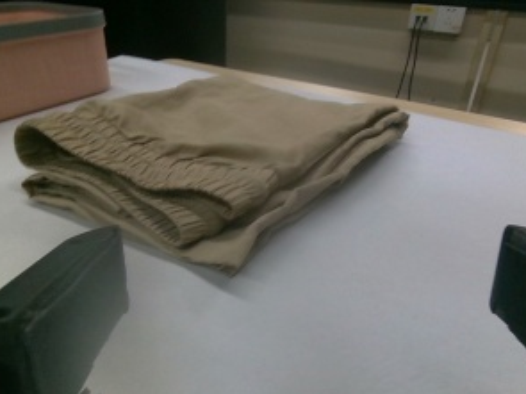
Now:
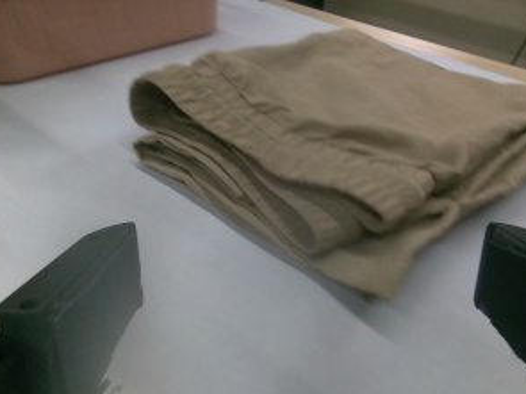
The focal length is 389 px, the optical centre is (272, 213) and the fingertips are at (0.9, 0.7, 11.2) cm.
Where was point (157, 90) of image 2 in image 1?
[40, 133]
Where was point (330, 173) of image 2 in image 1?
[190, 179]
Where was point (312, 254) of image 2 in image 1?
[180, 245]
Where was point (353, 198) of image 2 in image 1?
[205, 194]
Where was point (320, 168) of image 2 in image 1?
[183, 177]
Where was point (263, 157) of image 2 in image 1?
[134, 176]
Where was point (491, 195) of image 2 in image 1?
[324, 182]
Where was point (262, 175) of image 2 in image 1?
[137, 191]
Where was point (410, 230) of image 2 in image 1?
[261, 216]
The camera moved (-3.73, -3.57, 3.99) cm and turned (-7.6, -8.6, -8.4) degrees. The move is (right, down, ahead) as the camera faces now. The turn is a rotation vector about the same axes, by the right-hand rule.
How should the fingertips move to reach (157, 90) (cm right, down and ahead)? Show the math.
In image 1: (40, 133)
Lens distortion: small
Without the rotation = (40, 133) rotated by (7.6, 8.6, 8.4) degrees = (122, 57)
Shift in x = 122 − 157 = -35 px
Pixels from centre = 122 − 272 = -150 px
Depth = (focal length × move right − pixels from centre × move ahead) ÷ shift = (389 × (-3.73) − (-150) × 3.99) ÷ (-35) = (-1450.97 − (-598.5)) ÷ (-35) = -852.47 ÷ (-35) = 24.4 cm
Right of the camera = (x − centre x) × depth ÷ focal length = (157 − 272) × 24.4 ÷ 389 = -7.2 cm
Down from the camera = (y − centre y) × depth ÷ focal length = (90 − 213) × 24.4 ÷ 389 = -7.7 cm
From the fingertips = (right, down, depth) − fingertips = (-7.2, -7.7, 24.4) − (0.9, 0.7, 11.2) = (-8.1, -8.4, 13.2) cm
Between the fingers? no
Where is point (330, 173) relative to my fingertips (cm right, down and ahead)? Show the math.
In image 1: (190, 179)
Lens distortion: small
Without the rotation = (190, 179) rotated by (7.6, 8.6, 8.4) degrees = (258, 120)
Shift in x = 258 − 330 = -72 px
Pixels from centre = 258 − 272 = -14 px
Depth = (focal length × move right − pixels from centre × move ahead) ÷ shift = (389 × (-3.73) − (-14) × 3.99) ÷ (-72) = (-1450.97 − (-55.86)) ÷ (-72) = -1395.11 ÷ (-72) = 19.4 cm
Right of the camera = (x − centre x) × depth ÷ focal length = (330 − 272) × 19.4 ÷ 389 = 2.9 cm
Down from the camera = (y − centre y) × depth ÷ focal length = (173 − 213) × 19.4 ÷ 389 = -2.0 cm
From the fingertips = (right, down, depth) − fingertips = (2.9, -2.0, 19.4) − (0.9, 0.7, 11.2) = (2.0, -2.7, 8.2) cm
Between the fingers? no
